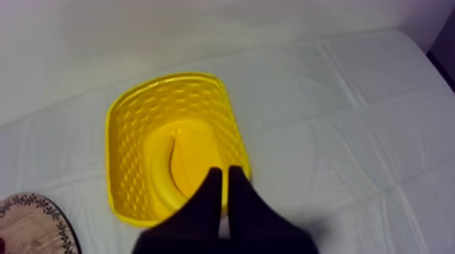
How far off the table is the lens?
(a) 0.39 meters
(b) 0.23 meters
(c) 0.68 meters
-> (a) 0.39 meters
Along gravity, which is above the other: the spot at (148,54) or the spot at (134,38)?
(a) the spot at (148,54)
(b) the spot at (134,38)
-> (b) the spot at (134,38)
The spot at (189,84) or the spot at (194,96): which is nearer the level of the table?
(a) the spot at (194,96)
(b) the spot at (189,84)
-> (a) the spot at (194,96)
